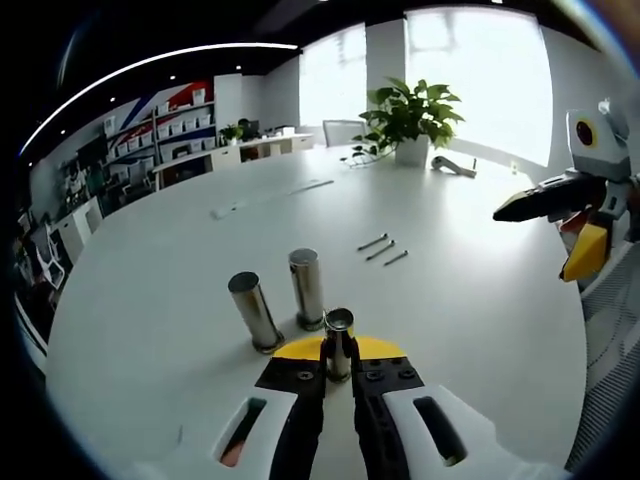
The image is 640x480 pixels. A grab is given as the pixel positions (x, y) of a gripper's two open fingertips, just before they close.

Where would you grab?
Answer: [[230, 311], [283, 318]]

